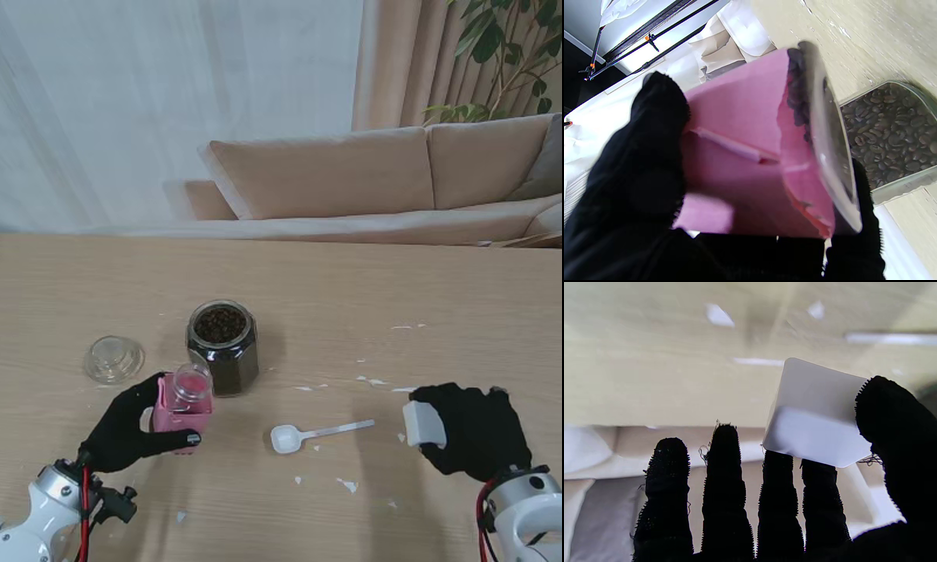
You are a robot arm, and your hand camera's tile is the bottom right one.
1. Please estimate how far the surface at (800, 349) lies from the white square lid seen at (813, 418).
15.1 centimeters.
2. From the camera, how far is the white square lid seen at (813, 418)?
9.3 centimeters.
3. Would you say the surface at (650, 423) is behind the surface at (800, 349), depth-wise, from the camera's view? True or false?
True.
